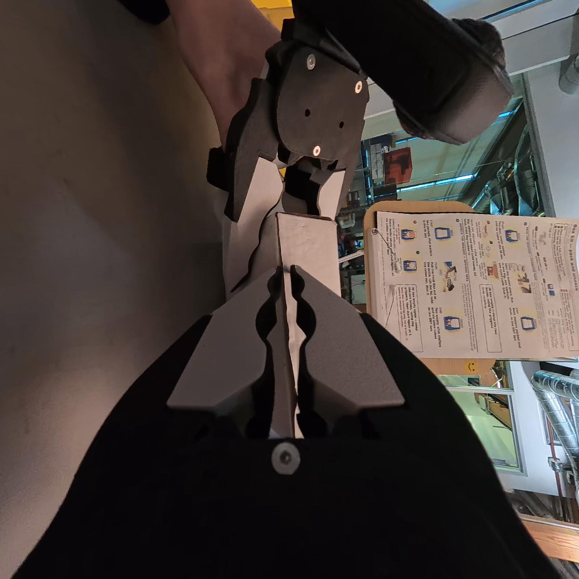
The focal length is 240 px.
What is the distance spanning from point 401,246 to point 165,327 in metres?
0.448

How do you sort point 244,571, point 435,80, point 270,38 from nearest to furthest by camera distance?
point 244,571
point 435,80
point 270,38

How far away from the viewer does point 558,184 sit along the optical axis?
7.344ft

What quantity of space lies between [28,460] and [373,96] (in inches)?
147.84

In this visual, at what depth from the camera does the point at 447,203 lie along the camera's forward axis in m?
0.495

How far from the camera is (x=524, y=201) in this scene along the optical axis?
305.1cm

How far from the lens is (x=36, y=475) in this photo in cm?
10.5

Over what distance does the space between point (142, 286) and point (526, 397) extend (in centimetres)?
446.1

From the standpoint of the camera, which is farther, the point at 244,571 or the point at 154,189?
the point at 154,189

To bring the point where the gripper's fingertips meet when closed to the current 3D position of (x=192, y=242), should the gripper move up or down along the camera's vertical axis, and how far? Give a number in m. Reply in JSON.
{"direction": "up", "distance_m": 0.026}

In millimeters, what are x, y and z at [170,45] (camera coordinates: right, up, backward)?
(-95, 194, -193)

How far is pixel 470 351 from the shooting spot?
0.445 metres

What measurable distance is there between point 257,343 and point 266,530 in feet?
0.156

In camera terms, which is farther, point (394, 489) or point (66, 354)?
point (66, 354)

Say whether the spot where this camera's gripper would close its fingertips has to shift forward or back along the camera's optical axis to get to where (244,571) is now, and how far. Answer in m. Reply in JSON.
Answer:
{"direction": "back", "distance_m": 0.116}

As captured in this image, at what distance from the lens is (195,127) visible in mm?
215

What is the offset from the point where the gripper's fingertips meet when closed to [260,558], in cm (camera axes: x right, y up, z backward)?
(-0.3, -5.6, 11.5)

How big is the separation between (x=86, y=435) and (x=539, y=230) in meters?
0.752

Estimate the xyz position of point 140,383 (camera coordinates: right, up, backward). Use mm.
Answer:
(-43, -27, -70)

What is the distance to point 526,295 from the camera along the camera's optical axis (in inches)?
18.64

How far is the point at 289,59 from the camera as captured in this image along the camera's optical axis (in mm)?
116

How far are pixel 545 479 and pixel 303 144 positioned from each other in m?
4.777

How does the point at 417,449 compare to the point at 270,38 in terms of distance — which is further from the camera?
the point at 270,38

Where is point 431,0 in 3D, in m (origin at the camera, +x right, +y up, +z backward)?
(1.325, 2.701, -2.273)

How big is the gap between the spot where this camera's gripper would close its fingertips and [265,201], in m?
0.045

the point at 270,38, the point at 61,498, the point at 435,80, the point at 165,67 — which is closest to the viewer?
the point at 435,80

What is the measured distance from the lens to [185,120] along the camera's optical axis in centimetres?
20.4
